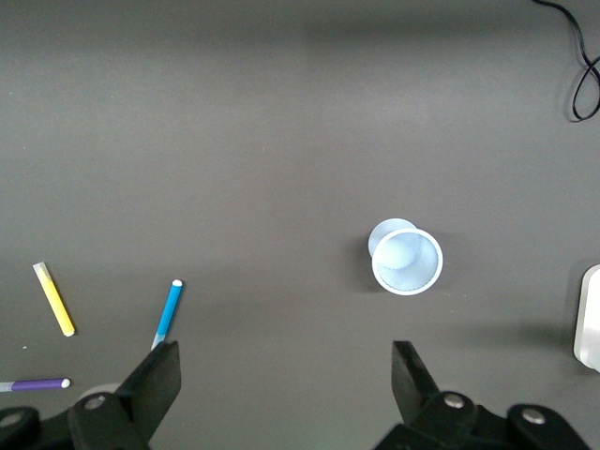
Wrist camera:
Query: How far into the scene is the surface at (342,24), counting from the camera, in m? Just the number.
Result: 0.508
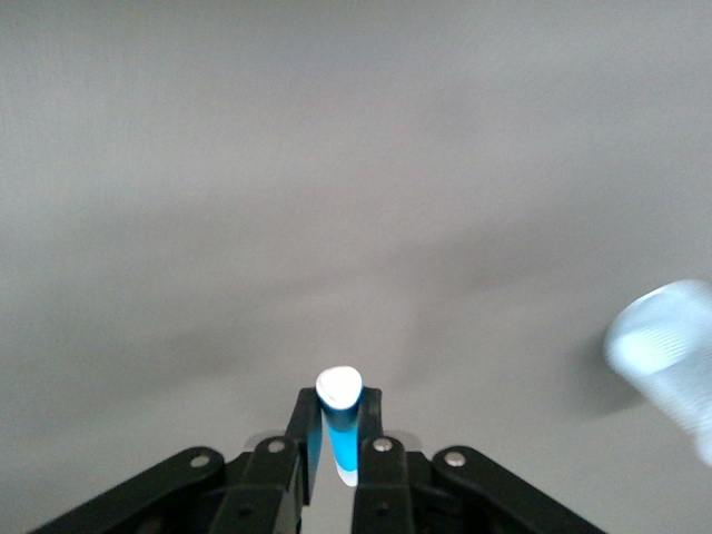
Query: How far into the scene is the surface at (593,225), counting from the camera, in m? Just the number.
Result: 0.304
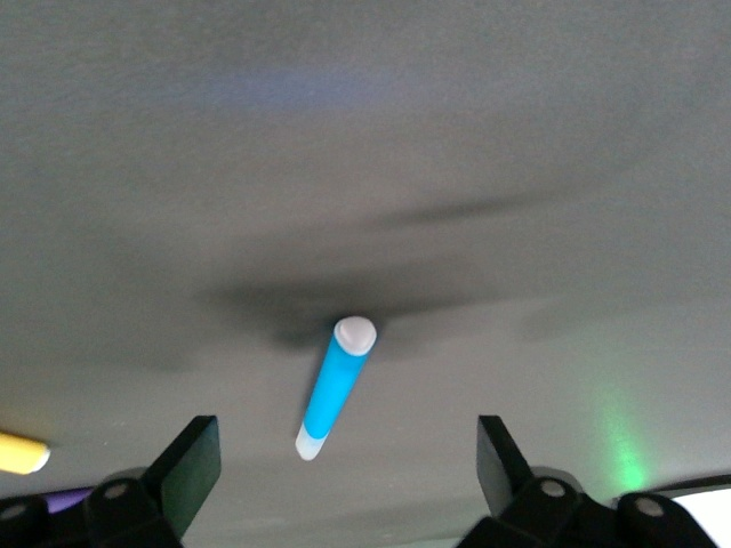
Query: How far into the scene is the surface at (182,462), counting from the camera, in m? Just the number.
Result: 0.123
